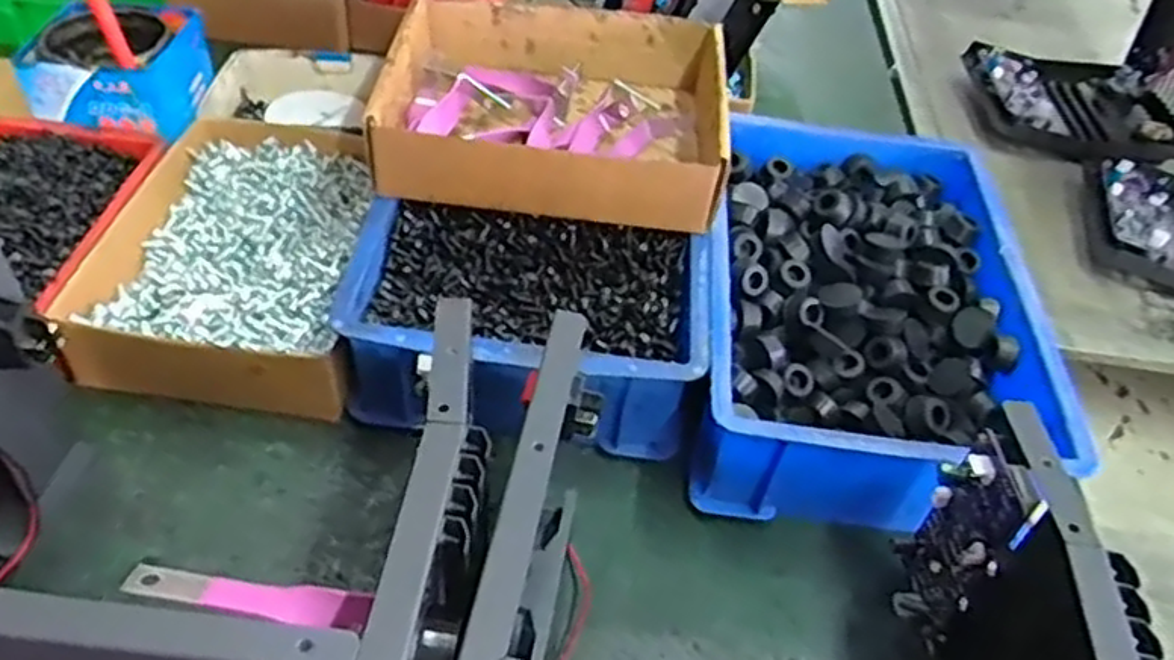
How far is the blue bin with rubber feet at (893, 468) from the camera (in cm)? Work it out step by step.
Endpoints: (893, 136), (893, 532)
Real span ≈ 25.9 cm
Apparent span = 532 - 136 = 396 px
Focal length ≈ 900 px
Distance from the camera = focal length × real span / apparent span = 900 × 25.9 / 396 = 58.9 cm
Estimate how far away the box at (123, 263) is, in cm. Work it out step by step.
Endpoints: (61, 348), (344, 348)
Real span ≈ 18.2 cm
Apparent span = 344 - 61 = 283 px
Distance from the camera = focal length × real span / apparent span = 900 × 18.2 / 283 = 57.9 cm
